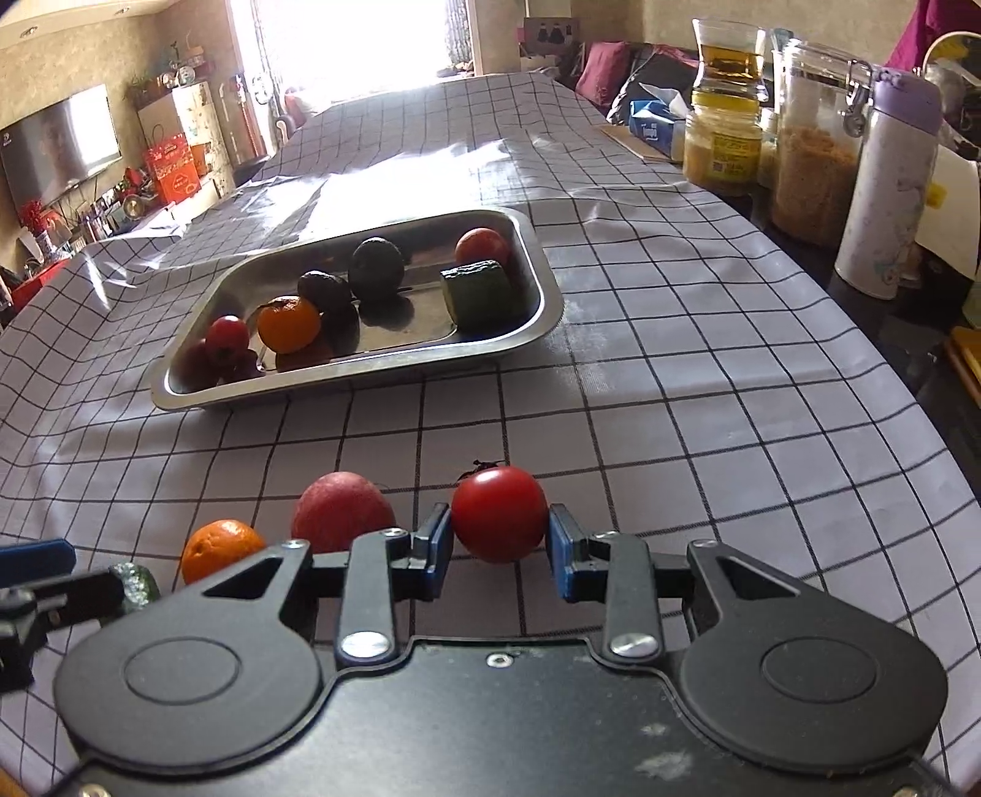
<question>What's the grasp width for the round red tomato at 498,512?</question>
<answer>2.8 cm</answer>
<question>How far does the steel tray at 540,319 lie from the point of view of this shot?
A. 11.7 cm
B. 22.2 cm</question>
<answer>B</answer>
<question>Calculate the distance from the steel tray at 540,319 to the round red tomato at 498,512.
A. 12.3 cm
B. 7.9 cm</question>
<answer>A</answer>
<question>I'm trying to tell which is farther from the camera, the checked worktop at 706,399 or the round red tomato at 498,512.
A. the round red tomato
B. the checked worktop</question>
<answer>B</answer>
